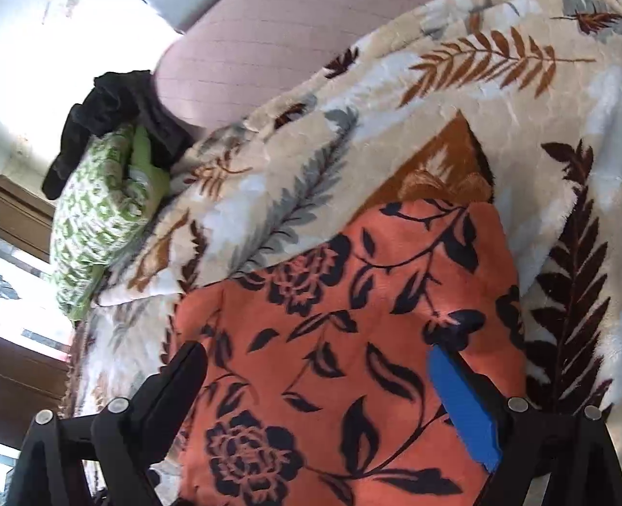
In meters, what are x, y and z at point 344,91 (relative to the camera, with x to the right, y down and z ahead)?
(0.037, -0.183, 0.303)

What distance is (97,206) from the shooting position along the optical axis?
41.5 centimetres

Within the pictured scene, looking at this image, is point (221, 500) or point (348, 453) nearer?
point (348, 453)

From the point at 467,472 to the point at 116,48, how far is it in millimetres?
929

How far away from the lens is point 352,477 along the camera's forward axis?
0.355 ft

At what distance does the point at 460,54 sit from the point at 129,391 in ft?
1.96

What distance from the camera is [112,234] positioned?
0.45m

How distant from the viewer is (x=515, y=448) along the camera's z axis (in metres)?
0.05

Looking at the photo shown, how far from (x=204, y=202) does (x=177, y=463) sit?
342 mm

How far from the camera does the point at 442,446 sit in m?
0.09

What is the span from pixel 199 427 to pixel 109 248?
1.450 feet

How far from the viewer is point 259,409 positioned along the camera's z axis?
0.16 meters

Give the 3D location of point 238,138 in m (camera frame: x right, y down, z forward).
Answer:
(-0.109, -0.173, 0.420)

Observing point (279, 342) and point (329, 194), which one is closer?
point (279, 342)

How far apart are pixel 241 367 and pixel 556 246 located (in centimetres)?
21.0

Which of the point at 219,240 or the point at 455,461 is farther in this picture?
the point at 219,240

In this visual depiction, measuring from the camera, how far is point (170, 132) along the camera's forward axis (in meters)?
0.43

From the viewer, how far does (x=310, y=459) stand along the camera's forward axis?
4.91 inches

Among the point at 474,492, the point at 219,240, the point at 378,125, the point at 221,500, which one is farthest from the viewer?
the point at 219,240

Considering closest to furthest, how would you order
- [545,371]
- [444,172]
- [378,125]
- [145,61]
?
[545,371]
[444,172]
[378,125]
[145,61]

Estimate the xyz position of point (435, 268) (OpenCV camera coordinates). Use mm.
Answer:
(58, 7, 131)

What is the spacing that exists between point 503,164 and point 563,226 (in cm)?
6.4

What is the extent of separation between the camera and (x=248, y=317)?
0.659 feet
